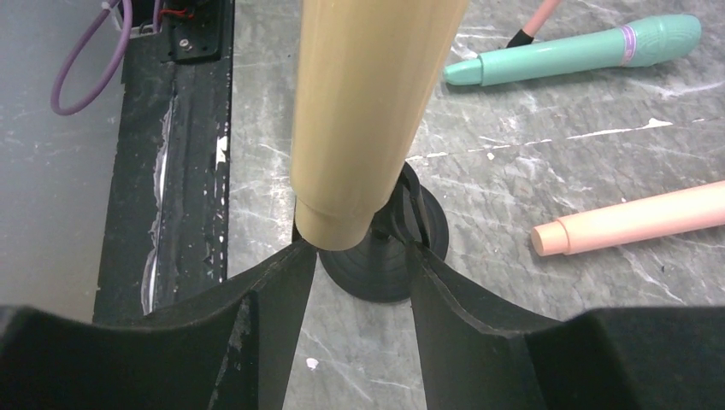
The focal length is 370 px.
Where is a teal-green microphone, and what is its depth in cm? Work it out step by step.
Position in the image: (657, 38)
Opposite edges: (451, 84), (700, 30)
Apparent span = sqrt((700 - 451)^2 + (84 - 30)^2) = 255 px
Physical span: about 22.9 cm
Depth = focal length * physical span / apparent span = 370 * 22.9 / 255 = 33.2 cm
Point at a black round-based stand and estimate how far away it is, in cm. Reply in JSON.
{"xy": [366, 269], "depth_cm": 31.0}
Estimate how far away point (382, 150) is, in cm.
8.4
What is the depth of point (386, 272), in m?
0.31
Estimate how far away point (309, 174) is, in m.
0.10
